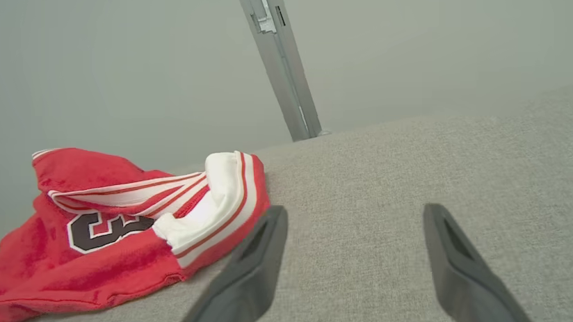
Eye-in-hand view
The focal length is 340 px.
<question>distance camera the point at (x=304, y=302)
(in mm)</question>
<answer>215</answer>
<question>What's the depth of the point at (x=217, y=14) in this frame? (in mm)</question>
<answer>690</answer>
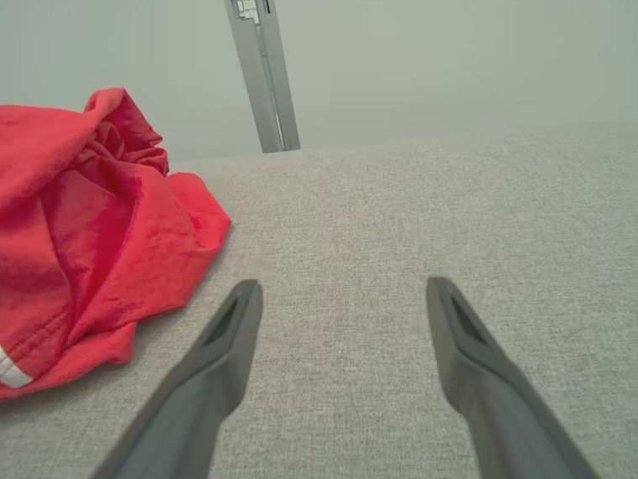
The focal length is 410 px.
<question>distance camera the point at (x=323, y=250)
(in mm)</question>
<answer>277</answer>
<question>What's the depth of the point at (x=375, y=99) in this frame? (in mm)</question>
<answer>719</answer>
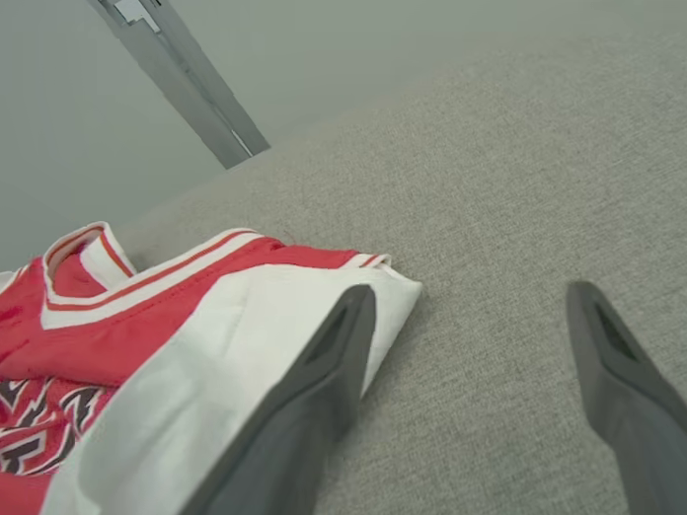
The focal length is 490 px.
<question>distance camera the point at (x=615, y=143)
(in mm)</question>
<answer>203</answer>
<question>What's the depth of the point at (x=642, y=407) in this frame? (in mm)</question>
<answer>68</answer>
